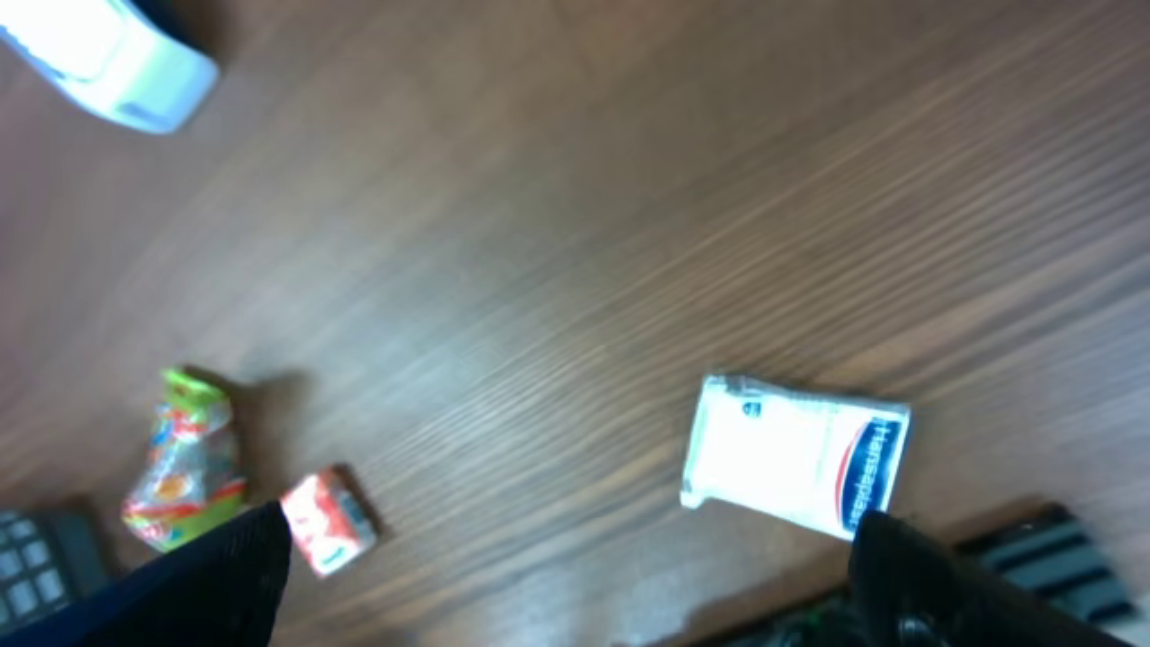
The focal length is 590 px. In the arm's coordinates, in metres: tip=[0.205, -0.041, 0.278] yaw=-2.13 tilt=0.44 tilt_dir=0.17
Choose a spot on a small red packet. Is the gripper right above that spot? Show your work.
Small red packet: at (329, 523)
Going straight down, the gripper lands at: (709, 331)
Offset right in the image ≈ -0.282 m
Offset up in the image ≈ -0.161 m
Image right, in the arm's axes = (cos(yaw), sin(yaw)) = (cos(-2.13), sin(-2.13)) = (-0.531, -0.848)
Image up, in the arm's axes = (-sin(yaw), cos(yaw)) = (0.848, -0.531)
Move = offset right · image right + offset up · image up = -0.282 · (-0.531, -0.848) + (-0.161) · (0.848, -0.531) = (0.013, 0.325) m
Target = tip + move = (0.205, -0.041) + (0.013, 0.325) = (0.218, 0.284) m
Length of the move = √(0.013² + 0.325²) = 0.325 m
Lined up (within 0.02 m)? 0.325 ≥ 0.02, so no
